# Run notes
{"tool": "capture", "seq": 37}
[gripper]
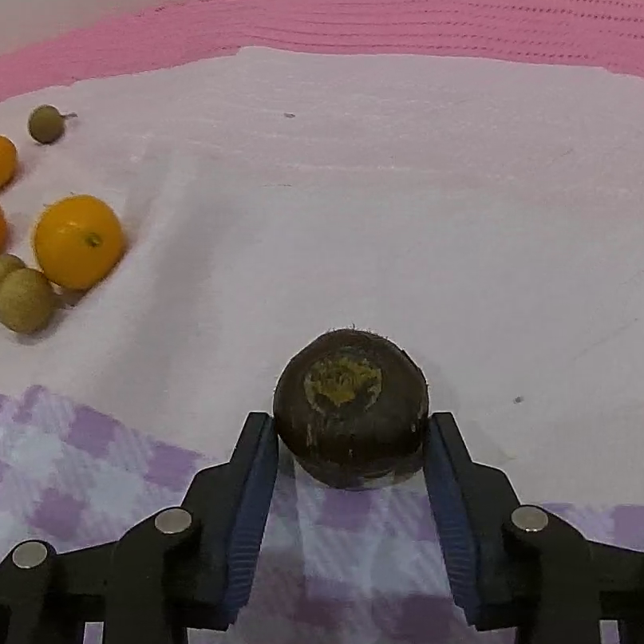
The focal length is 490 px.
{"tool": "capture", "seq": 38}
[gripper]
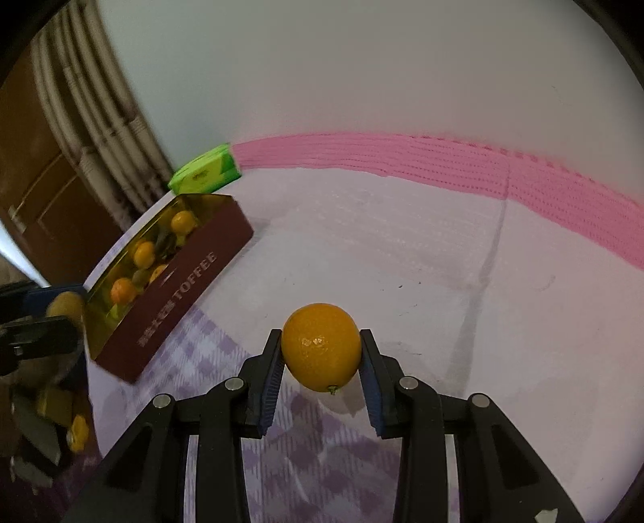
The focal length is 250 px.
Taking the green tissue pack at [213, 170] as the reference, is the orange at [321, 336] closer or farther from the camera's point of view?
closer
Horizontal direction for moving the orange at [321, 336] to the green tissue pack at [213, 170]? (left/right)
left
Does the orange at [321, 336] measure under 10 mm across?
no
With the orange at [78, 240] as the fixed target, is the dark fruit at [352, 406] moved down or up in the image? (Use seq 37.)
up
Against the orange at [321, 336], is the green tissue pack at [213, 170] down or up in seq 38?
up
